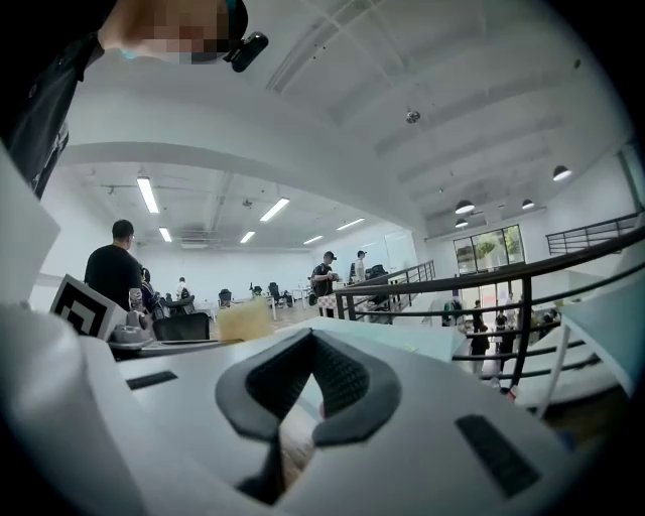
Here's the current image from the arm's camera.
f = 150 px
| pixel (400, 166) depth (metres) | 3.1 |
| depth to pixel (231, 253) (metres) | 5.3 |
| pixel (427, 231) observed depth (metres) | 5.0 |
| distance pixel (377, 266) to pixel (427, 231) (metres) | 3.7 |
